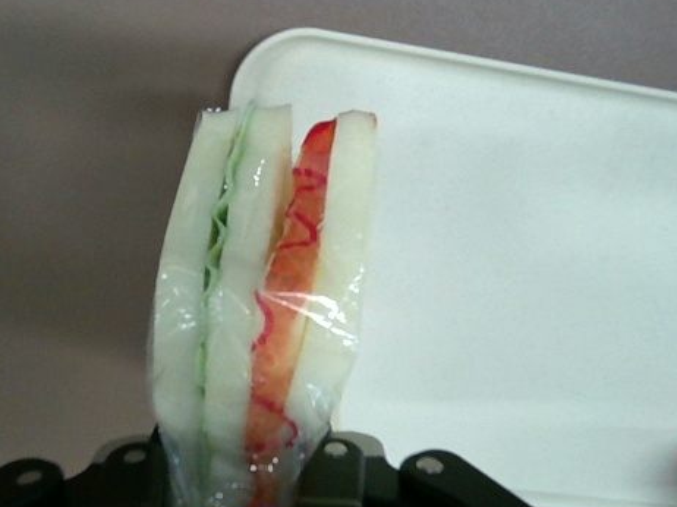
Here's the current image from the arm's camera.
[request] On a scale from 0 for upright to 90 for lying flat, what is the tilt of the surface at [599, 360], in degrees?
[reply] 90
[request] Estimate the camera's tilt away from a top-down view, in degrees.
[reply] 23
